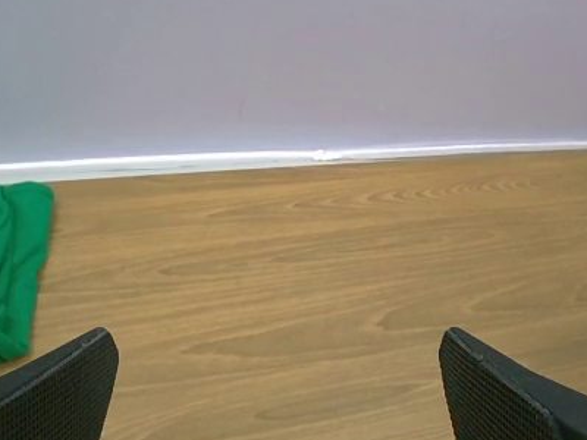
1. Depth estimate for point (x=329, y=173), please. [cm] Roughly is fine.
70 centimetres.
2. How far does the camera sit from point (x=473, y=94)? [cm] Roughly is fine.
74 centimetres.
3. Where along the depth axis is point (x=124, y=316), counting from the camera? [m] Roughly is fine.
0.52 metres.
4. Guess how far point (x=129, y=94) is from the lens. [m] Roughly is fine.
0.62 metres.
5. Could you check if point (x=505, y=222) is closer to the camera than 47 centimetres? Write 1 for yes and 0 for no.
0
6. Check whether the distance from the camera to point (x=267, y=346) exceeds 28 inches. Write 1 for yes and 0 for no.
0
